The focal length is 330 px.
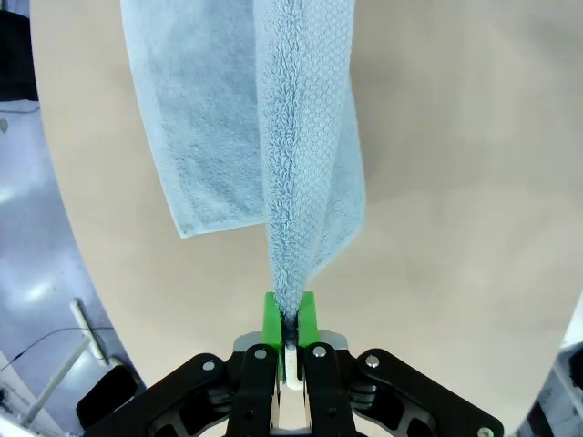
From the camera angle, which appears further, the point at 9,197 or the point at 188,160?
the point at 9,197

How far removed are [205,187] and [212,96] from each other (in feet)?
0.262

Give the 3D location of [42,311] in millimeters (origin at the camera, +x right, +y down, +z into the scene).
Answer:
(-1645, 573, 1702)

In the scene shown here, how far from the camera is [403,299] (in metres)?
0.312

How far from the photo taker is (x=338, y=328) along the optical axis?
13.07 inches

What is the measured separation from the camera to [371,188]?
0.888ft

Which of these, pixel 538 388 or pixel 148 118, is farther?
pixel 538 388

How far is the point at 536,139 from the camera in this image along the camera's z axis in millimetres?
234

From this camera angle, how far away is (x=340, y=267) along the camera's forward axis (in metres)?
0.303

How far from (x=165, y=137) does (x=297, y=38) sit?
0.197 meters

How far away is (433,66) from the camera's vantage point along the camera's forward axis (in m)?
0.225

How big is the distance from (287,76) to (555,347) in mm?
472

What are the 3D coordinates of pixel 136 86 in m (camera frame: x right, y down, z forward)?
(-0.136, -0.122, 0.253)

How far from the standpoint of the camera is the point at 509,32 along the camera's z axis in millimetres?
201

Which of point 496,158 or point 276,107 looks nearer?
point 276,107

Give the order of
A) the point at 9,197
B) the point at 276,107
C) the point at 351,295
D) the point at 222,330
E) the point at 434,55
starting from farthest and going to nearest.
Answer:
the point at 9,197
the point at 222,330
the point at 351,295
the point at 434,55
the point at 276,107

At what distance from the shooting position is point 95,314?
161.5 cm

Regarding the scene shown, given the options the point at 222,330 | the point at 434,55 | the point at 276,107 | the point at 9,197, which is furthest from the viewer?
the point at 9,197

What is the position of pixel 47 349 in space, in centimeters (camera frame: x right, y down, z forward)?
(-181.7, 92.7, 187.6)

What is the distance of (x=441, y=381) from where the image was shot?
356 mm

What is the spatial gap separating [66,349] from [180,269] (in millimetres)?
2232

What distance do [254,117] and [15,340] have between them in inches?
119.40

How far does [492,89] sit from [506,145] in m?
0.051
